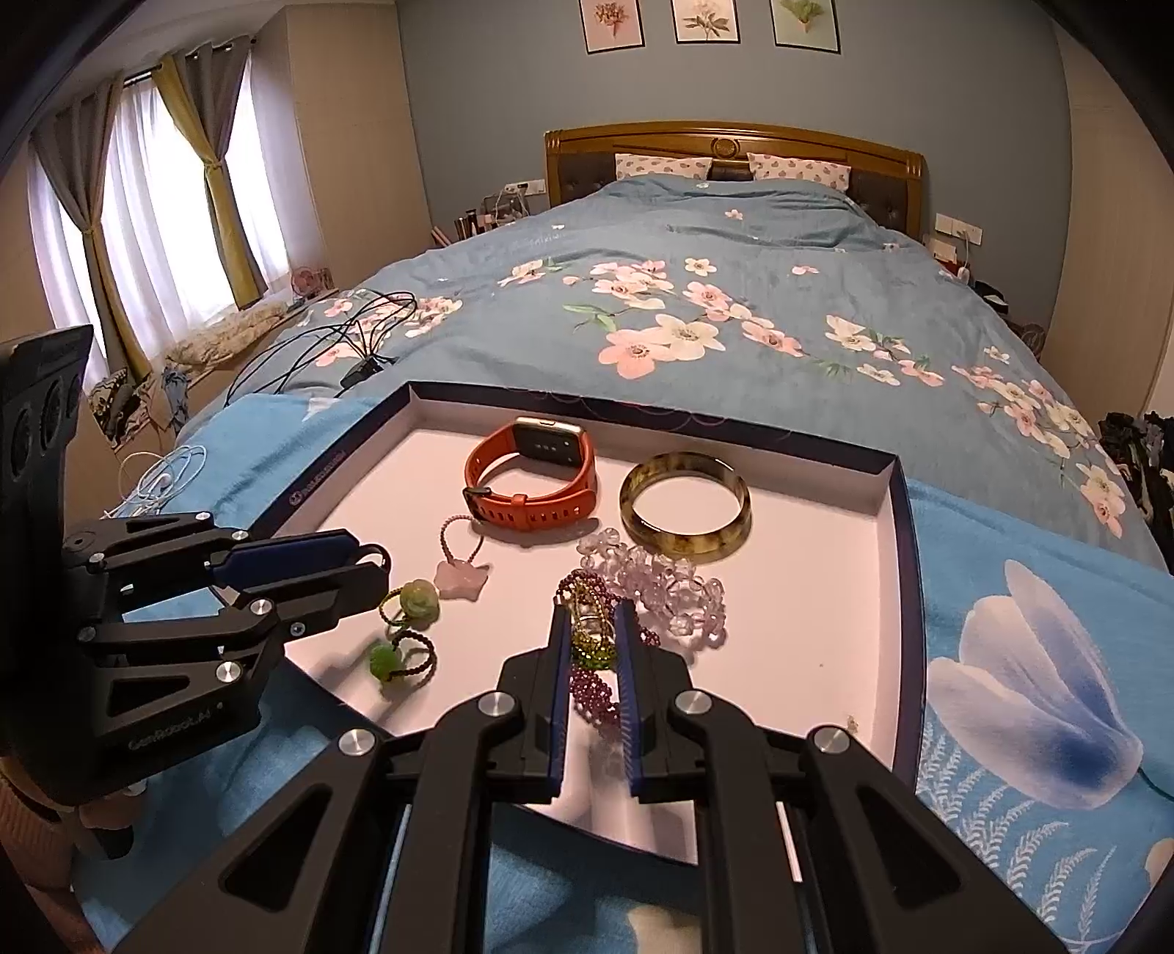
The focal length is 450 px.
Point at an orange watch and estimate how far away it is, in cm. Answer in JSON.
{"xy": [552, 442], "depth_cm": 23.3}
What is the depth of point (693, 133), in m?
1.447
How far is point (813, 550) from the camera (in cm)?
18.6
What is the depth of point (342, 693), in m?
0.155
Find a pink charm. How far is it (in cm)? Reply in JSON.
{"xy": [458, 581], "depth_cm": 18.6}
